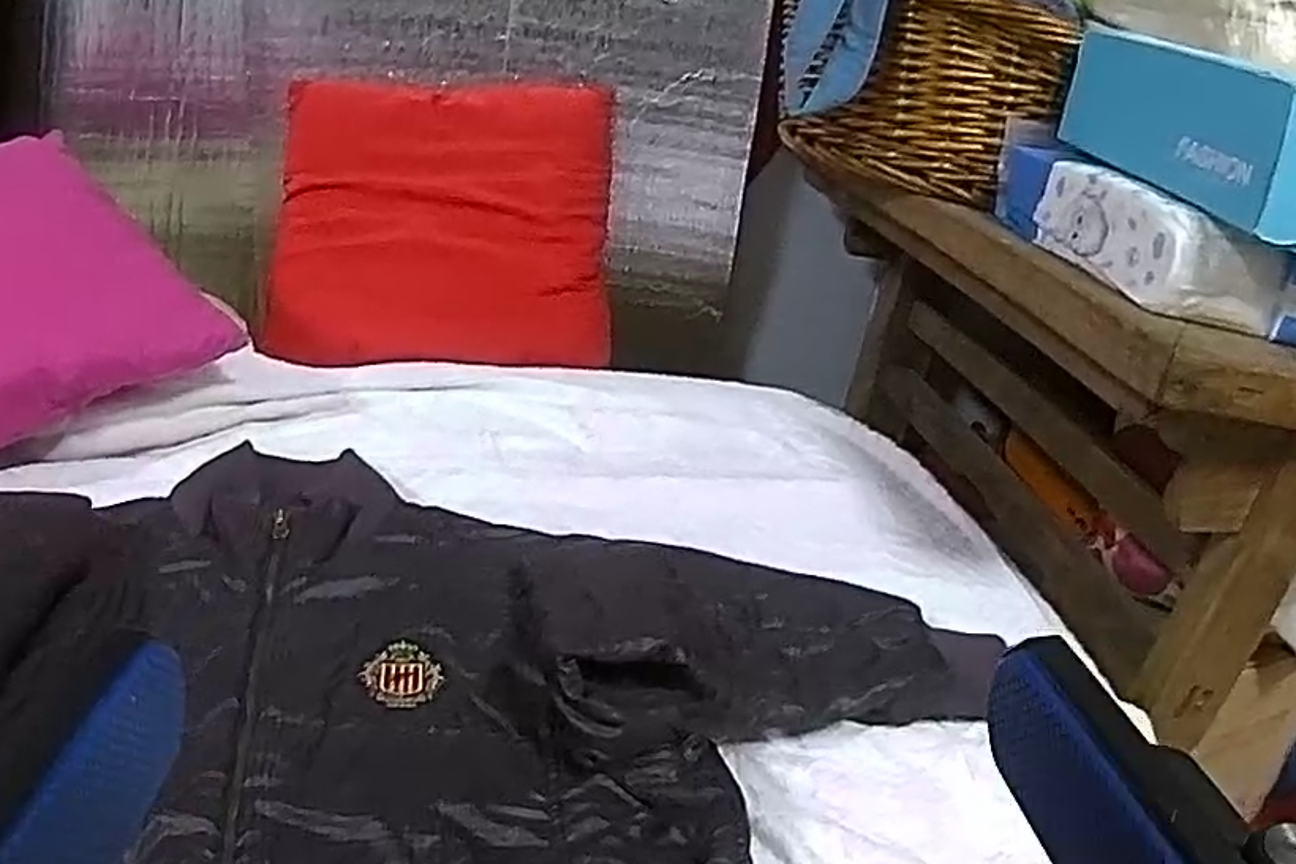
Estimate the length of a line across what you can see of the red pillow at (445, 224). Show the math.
Actual size: about 38.7 cm
Edges: (278, 223), (605, 225)
Apparent size = sqrt((605 - 278)^2 + (225 - 223)^2) = 327 px
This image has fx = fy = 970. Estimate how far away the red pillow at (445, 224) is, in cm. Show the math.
Distance = focal length * actual size / apparent size = 970 * 38.7 / 327 = 114.8 cm
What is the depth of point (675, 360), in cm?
133.9
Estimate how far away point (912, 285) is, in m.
1.29
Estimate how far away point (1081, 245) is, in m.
0.68
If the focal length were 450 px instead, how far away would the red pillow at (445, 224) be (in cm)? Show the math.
Distance = focal length * actual size / apparent size = 450 * 38.7 / 327 = 53.3 cm
